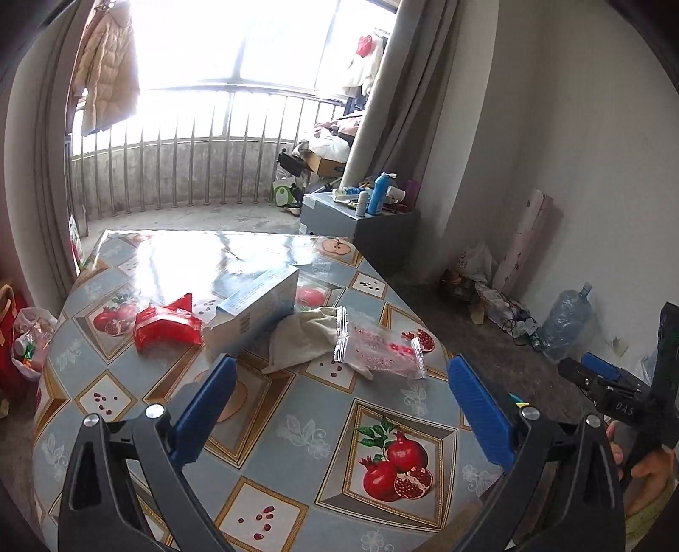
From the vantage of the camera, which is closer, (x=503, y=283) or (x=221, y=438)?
(x=221, y=438)

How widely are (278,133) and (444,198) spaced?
4.878 ft

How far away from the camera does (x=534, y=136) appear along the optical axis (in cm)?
114.9

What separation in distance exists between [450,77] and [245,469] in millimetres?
1785

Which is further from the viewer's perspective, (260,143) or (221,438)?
(260,143)

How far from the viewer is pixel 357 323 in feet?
1.12

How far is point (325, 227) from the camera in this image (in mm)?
1153

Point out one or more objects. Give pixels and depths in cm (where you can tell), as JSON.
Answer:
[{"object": "red wrapper", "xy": [166, 327], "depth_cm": 28.0}, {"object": "blue-white box", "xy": [255, 310], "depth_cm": 29.1}, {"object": "fruit-patterned table", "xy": [297, 429], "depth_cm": 24.0}, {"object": "cream cloth", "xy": [301, 336], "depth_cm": 34.1}, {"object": "red bag", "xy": [6, 369]}]

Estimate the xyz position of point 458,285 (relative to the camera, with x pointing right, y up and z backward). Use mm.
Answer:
(649, 13, -1334)

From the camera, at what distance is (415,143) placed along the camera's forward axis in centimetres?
135.4

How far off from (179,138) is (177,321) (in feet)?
6.62

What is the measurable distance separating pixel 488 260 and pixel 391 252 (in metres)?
0.68

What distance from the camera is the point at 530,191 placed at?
51.11 inches

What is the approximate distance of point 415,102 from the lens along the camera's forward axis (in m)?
1.17

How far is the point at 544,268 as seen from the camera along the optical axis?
1309mm

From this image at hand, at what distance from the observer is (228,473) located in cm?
18.1

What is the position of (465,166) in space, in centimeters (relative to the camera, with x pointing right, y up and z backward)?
(65.5, 63.3, -115.3)

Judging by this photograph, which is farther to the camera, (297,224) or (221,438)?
(297,224)
